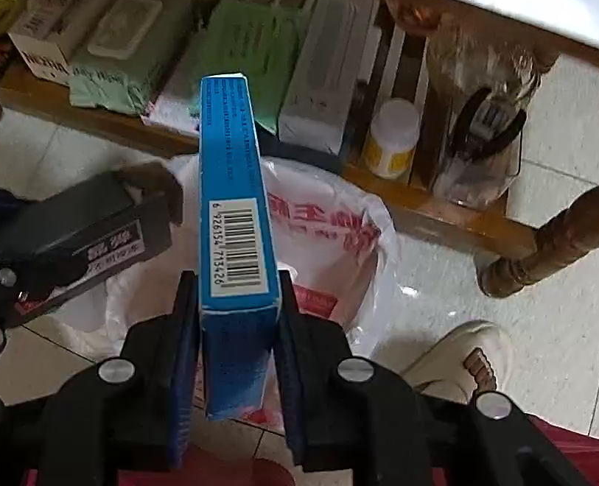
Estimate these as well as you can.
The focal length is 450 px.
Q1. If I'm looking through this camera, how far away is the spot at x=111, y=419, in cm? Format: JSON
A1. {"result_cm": 6.9}

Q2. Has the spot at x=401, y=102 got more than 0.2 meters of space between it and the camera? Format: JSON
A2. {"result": true}

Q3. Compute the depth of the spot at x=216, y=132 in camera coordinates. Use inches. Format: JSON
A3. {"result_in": 5.4}

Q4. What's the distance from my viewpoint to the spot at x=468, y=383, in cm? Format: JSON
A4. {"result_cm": 49.8}

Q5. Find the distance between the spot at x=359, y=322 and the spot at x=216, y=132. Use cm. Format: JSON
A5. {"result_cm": 28.2}

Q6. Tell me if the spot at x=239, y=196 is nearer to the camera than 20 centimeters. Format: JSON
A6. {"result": true}

